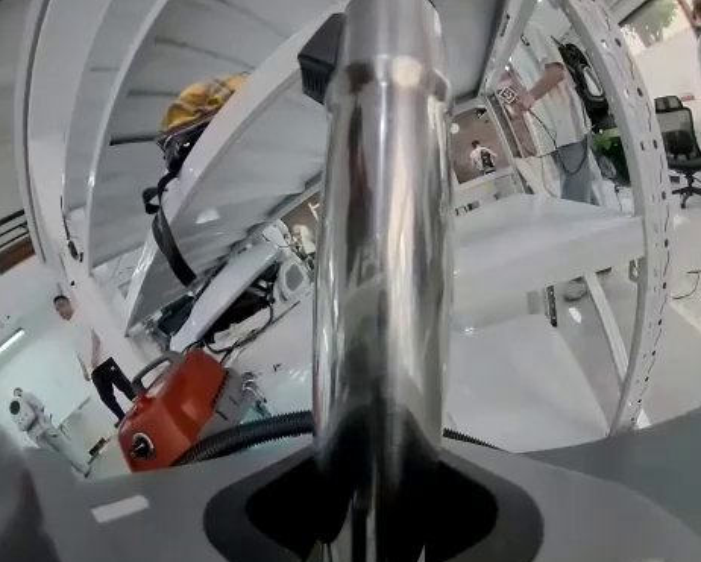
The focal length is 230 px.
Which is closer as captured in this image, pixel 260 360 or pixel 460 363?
pixel 260 360

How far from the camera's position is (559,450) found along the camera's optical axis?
0.248m

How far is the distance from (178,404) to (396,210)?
436mm

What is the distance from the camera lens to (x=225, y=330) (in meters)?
0.638

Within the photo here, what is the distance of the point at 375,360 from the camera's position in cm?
6.1

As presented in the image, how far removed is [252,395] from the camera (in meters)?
0.395

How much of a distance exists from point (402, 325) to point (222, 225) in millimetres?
858

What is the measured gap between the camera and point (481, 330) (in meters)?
0.846

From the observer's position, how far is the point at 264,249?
0.814m

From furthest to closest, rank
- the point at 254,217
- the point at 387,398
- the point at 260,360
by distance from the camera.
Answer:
the point at 254,217, the point at 260,360, the point at 387,398

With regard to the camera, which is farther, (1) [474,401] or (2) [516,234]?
(1) [474,401]

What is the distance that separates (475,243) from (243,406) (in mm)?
502

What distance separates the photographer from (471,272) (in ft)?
0.858

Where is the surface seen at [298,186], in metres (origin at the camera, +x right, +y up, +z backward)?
(-0.207, 0.375, -0.892)

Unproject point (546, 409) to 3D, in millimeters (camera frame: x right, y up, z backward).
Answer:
(501, -312, -402)

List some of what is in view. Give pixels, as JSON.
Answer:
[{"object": "shiny chrome vacuum wand", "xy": [384, 152]}]

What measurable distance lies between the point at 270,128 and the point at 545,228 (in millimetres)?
461

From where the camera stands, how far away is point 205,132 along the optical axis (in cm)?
32.1
